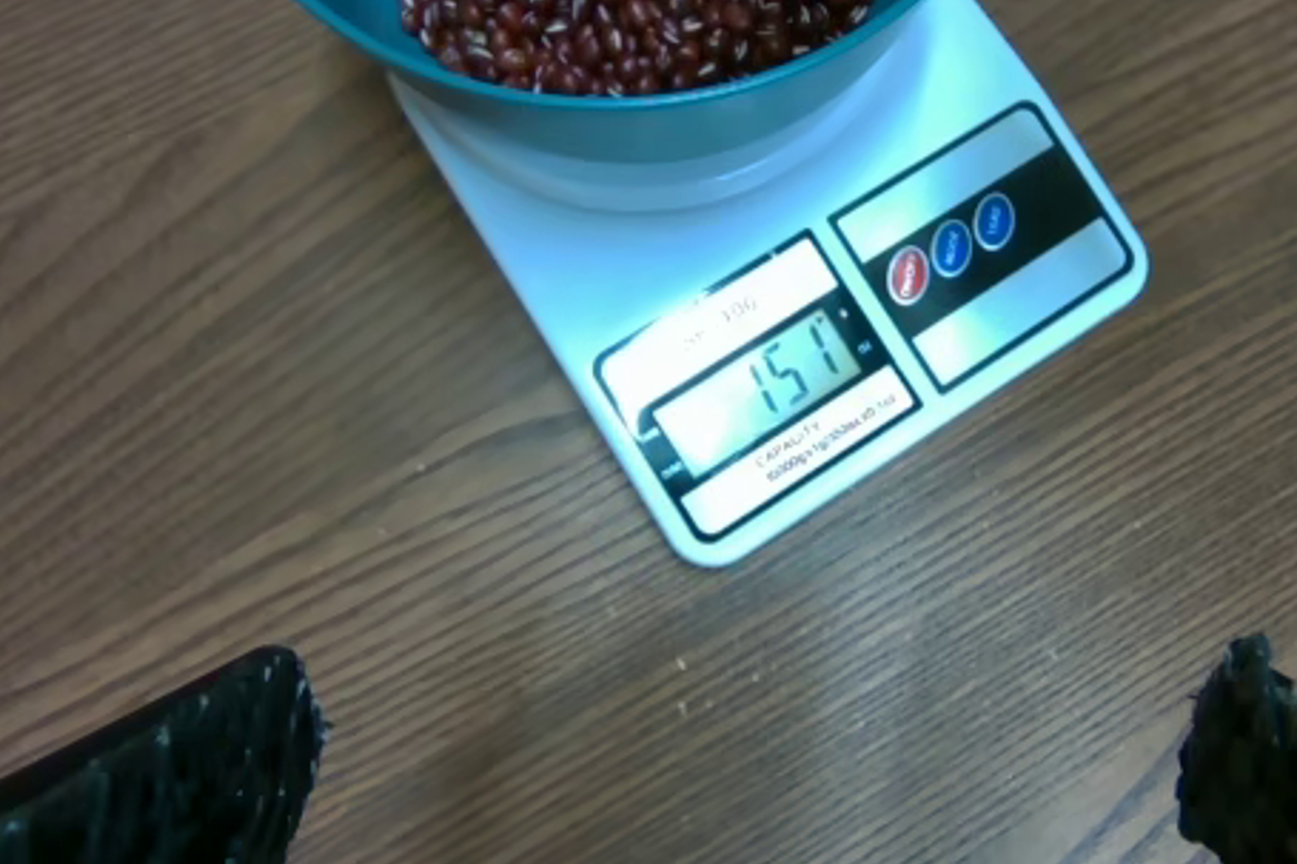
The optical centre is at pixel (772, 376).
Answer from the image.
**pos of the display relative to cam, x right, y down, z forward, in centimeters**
[0.6, -0.2, 24.2]

